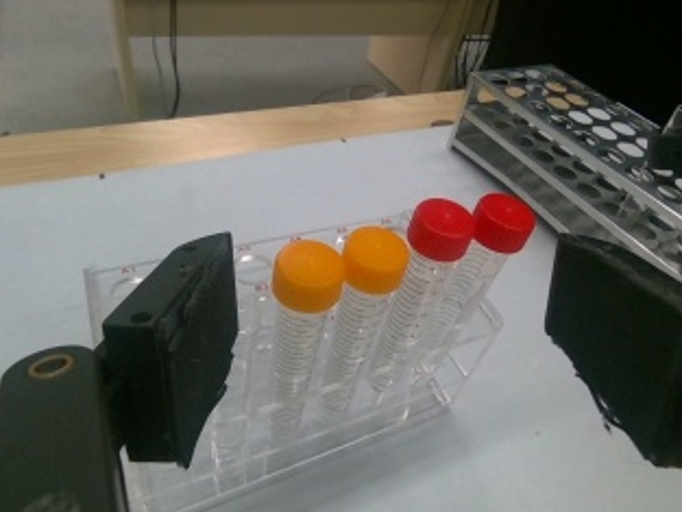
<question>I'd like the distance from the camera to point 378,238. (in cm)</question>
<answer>14.9 cm.</answer>
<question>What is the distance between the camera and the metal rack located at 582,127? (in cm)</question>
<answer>34.9 cm.</answer>
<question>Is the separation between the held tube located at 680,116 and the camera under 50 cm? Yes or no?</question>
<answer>Yes.</answer>
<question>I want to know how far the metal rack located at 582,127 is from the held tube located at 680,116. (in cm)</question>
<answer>6.4 cm.</answer>
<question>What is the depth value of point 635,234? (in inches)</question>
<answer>12.2 in.</answer>
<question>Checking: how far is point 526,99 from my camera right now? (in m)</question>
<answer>0.371 m.</answer>
